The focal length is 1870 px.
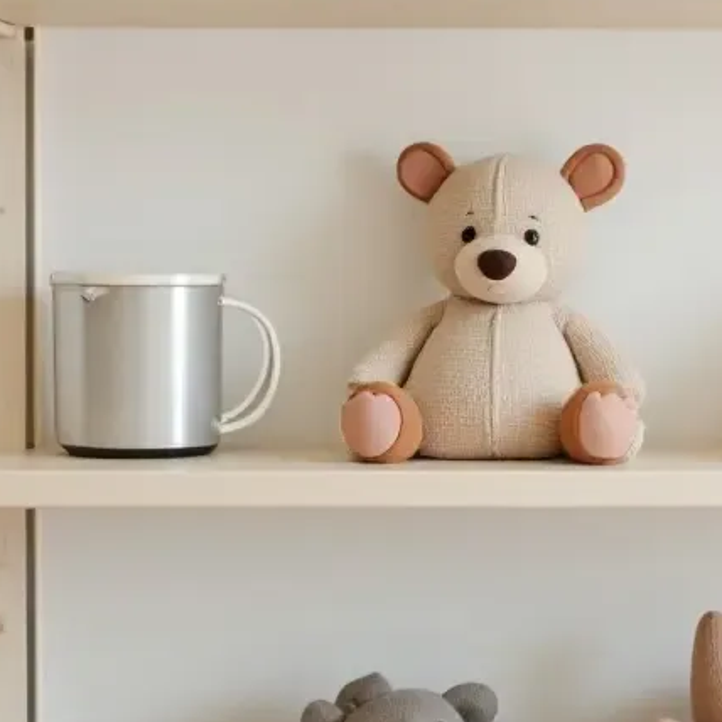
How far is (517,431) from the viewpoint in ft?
3.66

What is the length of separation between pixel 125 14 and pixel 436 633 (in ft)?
1.47

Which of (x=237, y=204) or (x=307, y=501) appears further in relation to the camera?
(x=237, y=204)

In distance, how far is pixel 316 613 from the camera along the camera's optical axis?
1.25 m

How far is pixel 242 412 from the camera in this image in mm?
1182

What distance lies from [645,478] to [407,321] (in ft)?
0.69

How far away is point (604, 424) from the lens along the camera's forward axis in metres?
1.07

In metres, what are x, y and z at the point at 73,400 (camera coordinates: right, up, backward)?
(-0.17, -0.02, -1.14)

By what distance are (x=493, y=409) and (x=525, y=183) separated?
144 millimetres

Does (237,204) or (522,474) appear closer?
(522,474)

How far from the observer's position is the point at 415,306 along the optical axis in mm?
1243

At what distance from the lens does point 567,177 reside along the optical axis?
46.6 inches

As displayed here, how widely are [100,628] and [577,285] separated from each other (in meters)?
0.39

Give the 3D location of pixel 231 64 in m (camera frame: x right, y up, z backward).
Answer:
(-0.08, 0.20, -1.25)

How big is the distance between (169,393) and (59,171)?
0.21 metres

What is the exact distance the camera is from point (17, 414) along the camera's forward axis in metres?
1.24

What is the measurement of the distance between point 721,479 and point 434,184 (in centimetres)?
28

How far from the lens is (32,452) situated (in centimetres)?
123

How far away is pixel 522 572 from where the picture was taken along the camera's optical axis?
1246 millimetres

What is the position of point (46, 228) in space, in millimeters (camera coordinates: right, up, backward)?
(-206, 87, -1256)

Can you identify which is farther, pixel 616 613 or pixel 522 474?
pixel 616 613
